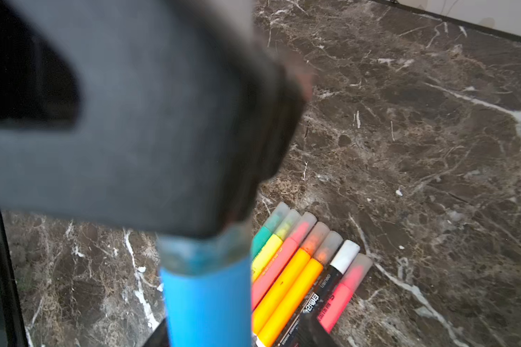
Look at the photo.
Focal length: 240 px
Operator: Find the left/right offset of the white cap at x=348, y=252 relative to the tips of the gripper. A rough figure will do. Spell it out.
Robot: right by eleven centimetres
Operator: Quick check: fingertips to the white cap at x=348, y=252, along the approach axis, how far? A rough figure will do. Spell it out.
Robot: thirteen centimetres
